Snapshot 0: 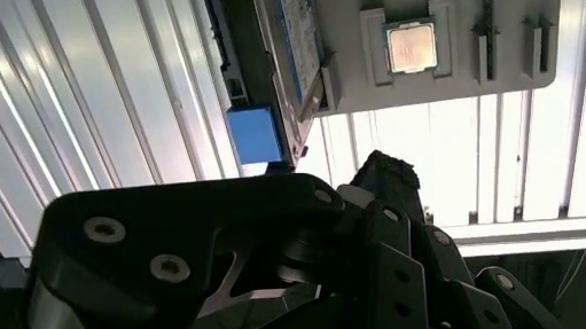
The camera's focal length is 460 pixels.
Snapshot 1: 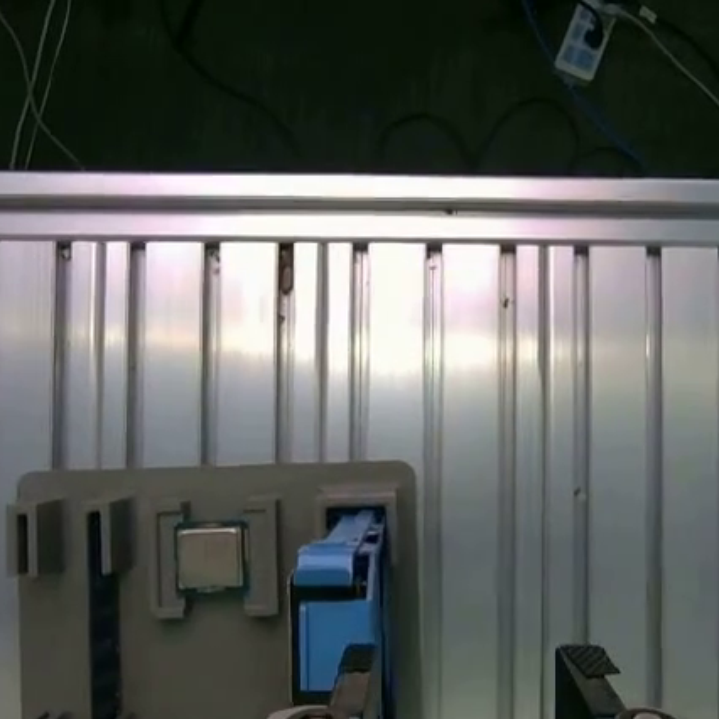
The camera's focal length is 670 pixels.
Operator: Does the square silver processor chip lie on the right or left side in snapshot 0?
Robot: right
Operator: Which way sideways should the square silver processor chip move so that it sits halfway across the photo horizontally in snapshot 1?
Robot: right
